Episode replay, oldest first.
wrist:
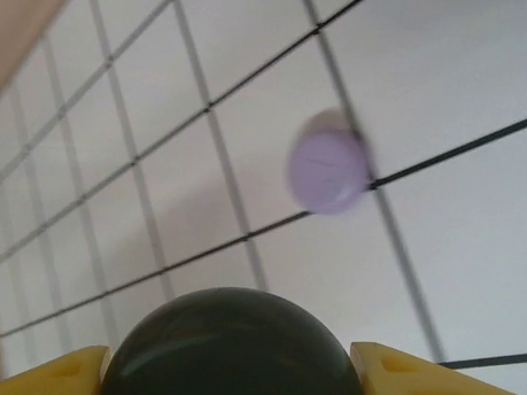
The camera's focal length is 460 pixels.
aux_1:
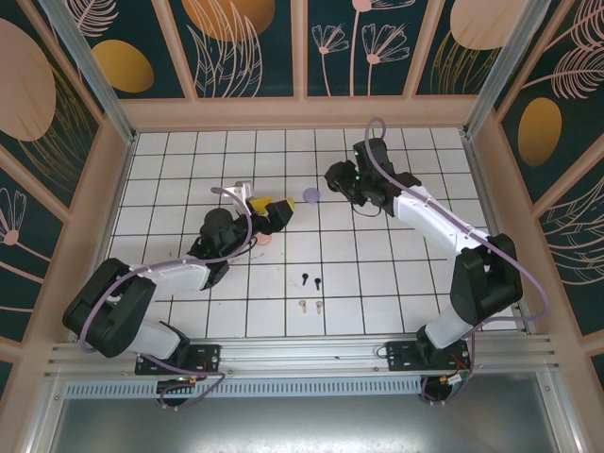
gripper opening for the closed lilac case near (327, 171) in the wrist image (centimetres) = 5
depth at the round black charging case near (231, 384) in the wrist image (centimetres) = 7
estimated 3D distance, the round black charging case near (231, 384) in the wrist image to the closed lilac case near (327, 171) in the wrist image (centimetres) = 19
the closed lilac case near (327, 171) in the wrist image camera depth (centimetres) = 25
